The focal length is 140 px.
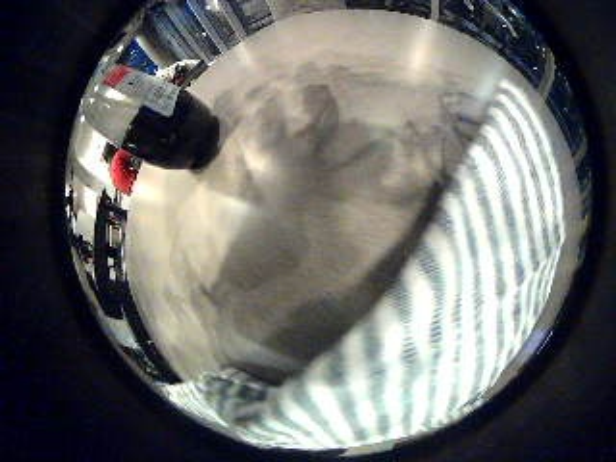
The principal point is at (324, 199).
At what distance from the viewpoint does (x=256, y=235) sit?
6.6 cm

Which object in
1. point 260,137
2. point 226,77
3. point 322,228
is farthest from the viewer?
point 226,77

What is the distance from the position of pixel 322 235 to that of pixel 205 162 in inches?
3.93

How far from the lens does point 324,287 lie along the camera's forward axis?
5.3cm

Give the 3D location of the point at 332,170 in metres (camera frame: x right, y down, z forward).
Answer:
(0.002, -0.011, 0.068)

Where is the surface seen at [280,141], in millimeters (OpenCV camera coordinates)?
(-27, -30, 79)

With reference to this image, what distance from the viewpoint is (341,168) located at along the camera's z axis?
67 millimetres

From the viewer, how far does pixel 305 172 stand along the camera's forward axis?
7.0 cm

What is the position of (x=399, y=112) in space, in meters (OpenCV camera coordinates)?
(0.040, -0.045, 0.069)

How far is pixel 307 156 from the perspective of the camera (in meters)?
0.07

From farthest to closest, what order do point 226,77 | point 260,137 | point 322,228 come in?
point 226,77
point 260,137
point 322,228

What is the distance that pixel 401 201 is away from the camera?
0.186 feet

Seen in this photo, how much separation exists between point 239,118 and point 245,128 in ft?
0.05

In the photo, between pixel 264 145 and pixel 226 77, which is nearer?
pixel 264 145

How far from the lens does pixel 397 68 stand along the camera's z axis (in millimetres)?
81

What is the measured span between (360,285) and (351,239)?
19 millimetres

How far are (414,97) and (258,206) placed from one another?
0.11m

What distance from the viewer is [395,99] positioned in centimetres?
7.2

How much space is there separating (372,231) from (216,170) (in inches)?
3.94

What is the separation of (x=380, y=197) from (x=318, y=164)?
3.3cm

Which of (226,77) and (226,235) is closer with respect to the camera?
(226,235)

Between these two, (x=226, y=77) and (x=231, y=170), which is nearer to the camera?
(x=231, y=170)

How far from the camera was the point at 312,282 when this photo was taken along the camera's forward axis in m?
0.06
